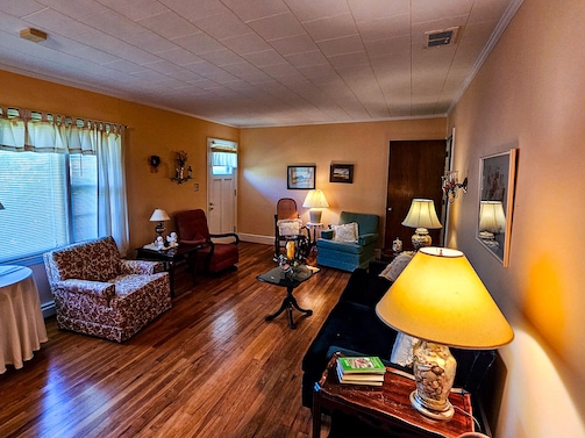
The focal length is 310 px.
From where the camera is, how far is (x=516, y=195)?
1708mm

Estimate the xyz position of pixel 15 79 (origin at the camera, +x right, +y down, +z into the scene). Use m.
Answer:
(-2.67, -1.34, 2.69)

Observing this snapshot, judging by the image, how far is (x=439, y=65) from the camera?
2.97 metres

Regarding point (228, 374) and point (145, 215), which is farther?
point (145, 215)

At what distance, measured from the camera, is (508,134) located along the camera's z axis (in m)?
1.90

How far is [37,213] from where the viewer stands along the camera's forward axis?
3039mm

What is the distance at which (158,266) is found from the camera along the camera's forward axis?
3.55m

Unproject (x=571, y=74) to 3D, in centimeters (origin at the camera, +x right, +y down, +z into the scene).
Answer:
(96, -51, 117)

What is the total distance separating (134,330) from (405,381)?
249 cm

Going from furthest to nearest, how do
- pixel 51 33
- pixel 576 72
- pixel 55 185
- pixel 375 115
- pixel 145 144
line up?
1. pixel 375 115
2. pixel 145 144
3. pixel 55 185
4. pixel 51 33
5. pixel 576 72

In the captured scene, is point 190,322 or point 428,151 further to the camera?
point 428,151

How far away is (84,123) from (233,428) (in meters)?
3.37

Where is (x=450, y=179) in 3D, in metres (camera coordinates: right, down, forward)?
(1.98, -0.52, 4.20)

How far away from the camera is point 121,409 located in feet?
6.82

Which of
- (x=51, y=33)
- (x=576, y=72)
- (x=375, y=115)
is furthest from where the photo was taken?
(x=375, y=115)

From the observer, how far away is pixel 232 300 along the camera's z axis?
12.9ft

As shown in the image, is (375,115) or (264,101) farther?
(375,115)

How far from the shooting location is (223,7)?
1.79 metres

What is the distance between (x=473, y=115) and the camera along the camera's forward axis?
9.91 feet

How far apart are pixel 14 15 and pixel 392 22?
8.03ft

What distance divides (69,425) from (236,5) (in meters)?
2.77

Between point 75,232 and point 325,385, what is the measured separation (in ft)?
10.9

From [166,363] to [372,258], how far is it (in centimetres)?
398
